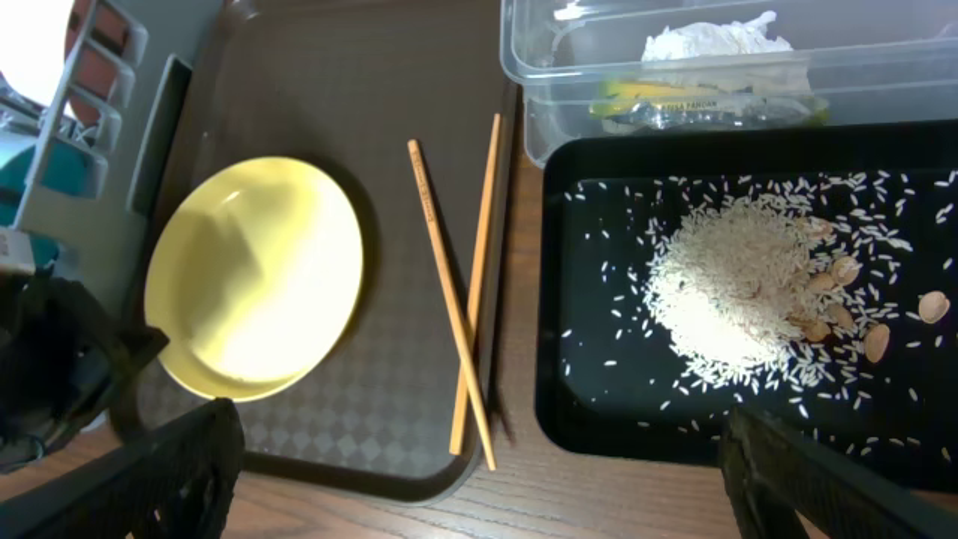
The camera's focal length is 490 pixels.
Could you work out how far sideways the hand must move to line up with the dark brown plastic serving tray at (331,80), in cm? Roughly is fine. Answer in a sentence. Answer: Laterally, the dark brown plastic serving tray at (331,80) lies away from the gripper tips by 12 centimeters left.
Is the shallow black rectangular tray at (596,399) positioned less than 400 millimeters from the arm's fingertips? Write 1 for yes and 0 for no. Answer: 1
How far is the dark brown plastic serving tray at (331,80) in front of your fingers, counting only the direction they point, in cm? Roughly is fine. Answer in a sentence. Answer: For the fingertips to be even with the dark brown plastic serving tray at (331,80), the arm must advance 37 centimeters.
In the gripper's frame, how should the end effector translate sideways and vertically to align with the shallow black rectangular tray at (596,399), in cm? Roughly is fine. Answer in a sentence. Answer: The sideways and vertical offset from the gripper's axis to the shallow black rectangular tray at (596,399) is 7 centimeters right and 13 centimeters down.
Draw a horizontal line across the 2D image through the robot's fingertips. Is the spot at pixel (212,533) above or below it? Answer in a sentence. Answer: In the 2D image, the spot at pixel (212,533) is below the robot's fingertips.
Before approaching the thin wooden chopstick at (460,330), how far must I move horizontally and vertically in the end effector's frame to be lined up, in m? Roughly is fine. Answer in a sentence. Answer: Aligning the claw with the thin wooden chopstick at (460,330) in the gripper's own frame takes 0.01 meters left and 0.10 meters down.
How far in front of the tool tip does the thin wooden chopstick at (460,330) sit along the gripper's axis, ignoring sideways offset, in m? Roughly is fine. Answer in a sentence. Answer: The thin wooden chopstick at (460,330) lies ahead of the gripper tips, along the gripper axis, by 0.20 meters.
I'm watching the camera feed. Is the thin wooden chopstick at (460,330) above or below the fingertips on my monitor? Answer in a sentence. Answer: In the frame, the thin wooden chopstick at (460,330) is above the fingertips.
